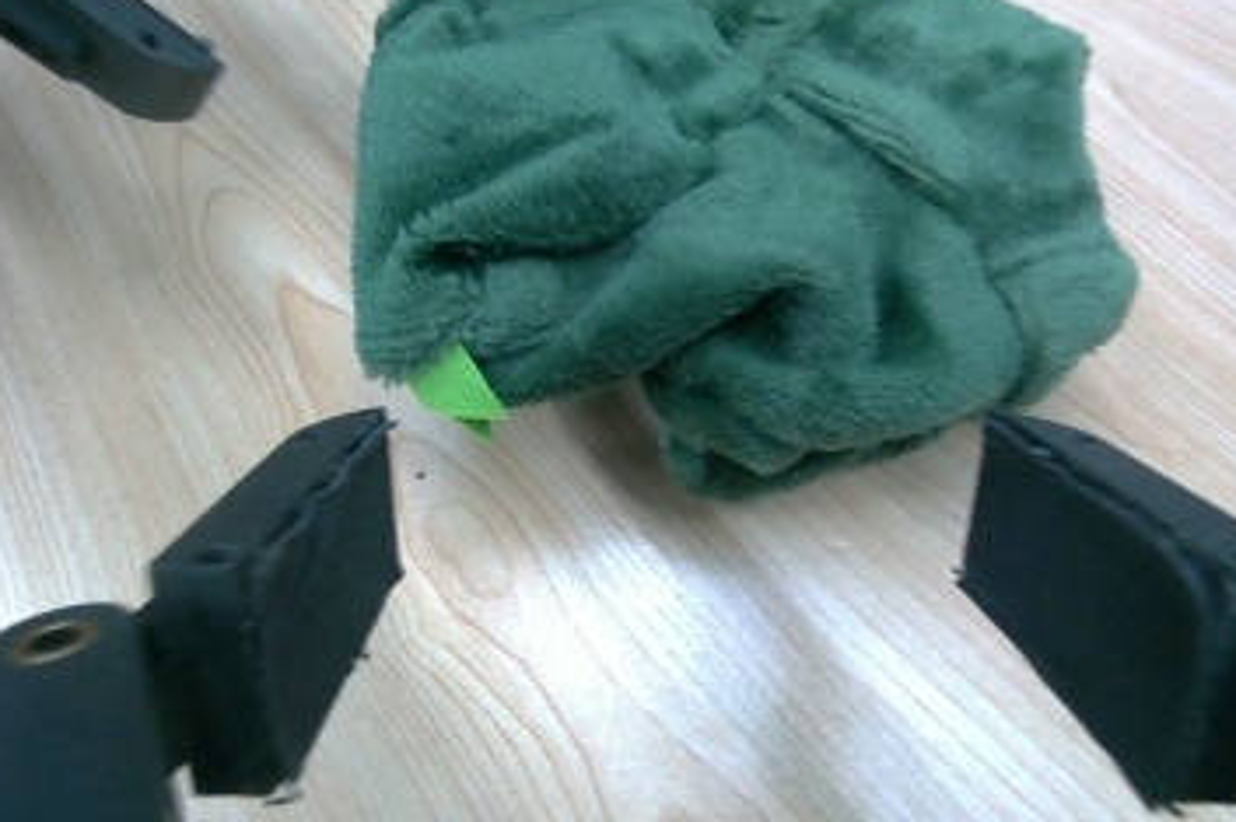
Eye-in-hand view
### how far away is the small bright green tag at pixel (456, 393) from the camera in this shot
The camera sees the small bright green tag at pixel (456, 393) at a depth of 126 millimetres.

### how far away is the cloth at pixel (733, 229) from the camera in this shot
The camera sees the cloth at pixel (733, 229) at a depth of 128 millimetres.

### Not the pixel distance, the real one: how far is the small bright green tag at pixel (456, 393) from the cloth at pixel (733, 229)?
The distance of the small bright green tag at pixel (456, 393) from the cloth at pixel (733, 229) is about 54 millimetres.

